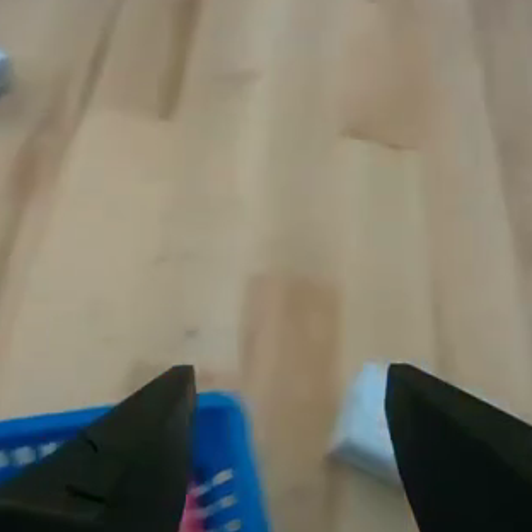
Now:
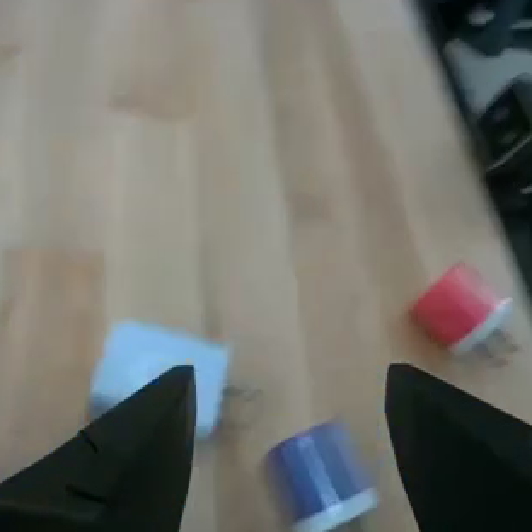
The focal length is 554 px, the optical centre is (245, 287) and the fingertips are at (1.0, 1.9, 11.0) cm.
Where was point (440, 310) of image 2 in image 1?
out of view
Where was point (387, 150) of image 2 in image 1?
out of view
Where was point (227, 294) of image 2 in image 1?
[457, 338]
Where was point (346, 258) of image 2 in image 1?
out of view
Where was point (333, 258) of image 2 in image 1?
out of view
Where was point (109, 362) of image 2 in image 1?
[362, 407]
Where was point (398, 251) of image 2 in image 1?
out of view
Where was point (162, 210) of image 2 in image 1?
[392, 244]
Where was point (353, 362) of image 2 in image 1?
out of view
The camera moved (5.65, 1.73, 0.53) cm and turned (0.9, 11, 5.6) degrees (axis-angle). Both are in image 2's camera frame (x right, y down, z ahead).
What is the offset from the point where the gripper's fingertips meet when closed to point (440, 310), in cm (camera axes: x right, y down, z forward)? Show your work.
Match in image 1: out of view, so can't triangulate
Depth by eye: about 26.3 cm
Right of the camera = (x - centre x) * depth / focal length = (440 - 245) * 26.3 / 554 = 9.3 cm
Down from the camera = (y - centre y) * depth / focal length = (310 - 287) * 26.3 / 554 = 1.1 cm
Offset = (right, down, depth) - fingertips = (9.3, 1.1, 26.3) - (1.0, 1.9, 11.0) = (8.3, -0.8, 15.3) cm
Between the fingers? no
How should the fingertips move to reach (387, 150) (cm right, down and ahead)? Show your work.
Match in image 1: out of view, so can't triangulate
Depth by eye: about 33.8 cm
Right of the camera = (x - centre x) * depth / focal length = (387 - 245) * 33.8 / 554 = 8.7 cm
Down from the camera = (y - centre y) * depth / focal length = (150 - 287) * 33.8 / 554 = -8.4 cm
Offset = (right, down, depth) - fingertips = (8.7, -8.4, 33.8) - (1.0, 1.9, 11.0) = (7.7, -10.3, 22.8) cm
Between the fingers? no
